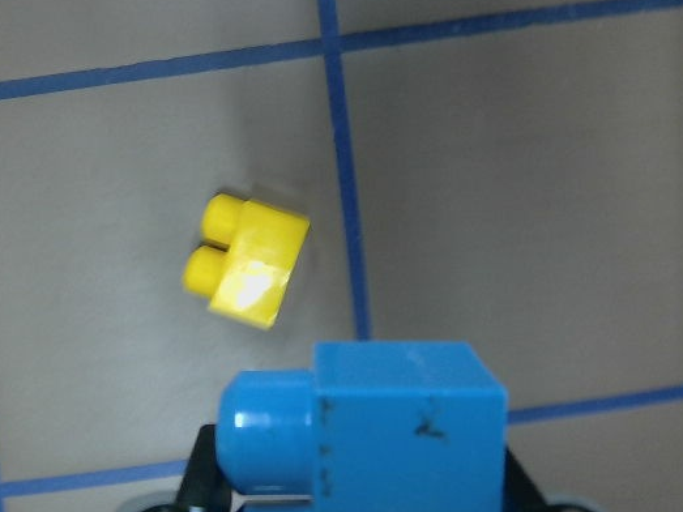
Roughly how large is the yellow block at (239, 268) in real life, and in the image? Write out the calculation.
Actual size ≈ 6.5 cm
Edges: (224, 313), (262, 203)
Size in pixels = √((262 − 224)² + (313 − 203)²) = 116 px
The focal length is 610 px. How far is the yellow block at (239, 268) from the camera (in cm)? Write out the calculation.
Distance = focal length × actual size ÷ size in pixels = 610 × 6.5 ÷ 116 = 34.2 cm
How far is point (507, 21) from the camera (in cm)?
35.2
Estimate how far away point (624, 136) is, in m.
0.36
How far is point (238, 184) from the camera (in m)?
0.36
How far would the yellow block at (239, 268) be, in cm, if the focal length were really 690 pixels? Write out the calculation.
Distance = focal length × actual size ÷ size in pixels = 690 × 6.5 ÷ 116 = 38.7 cm
